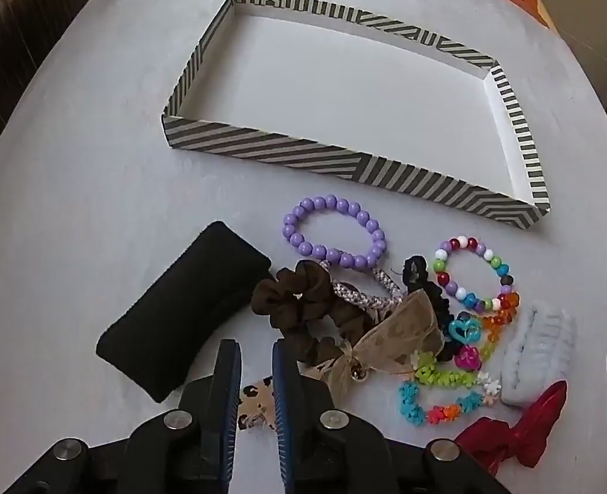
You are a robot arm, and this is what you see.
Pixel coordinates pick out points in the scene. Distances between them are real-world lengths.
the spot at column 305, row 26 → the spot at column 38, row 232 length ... 347 millimeters
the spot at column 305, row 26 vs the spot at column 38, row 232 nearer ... the spot at column 38, row 232
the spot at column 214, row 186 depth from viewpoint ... 253 millimeters
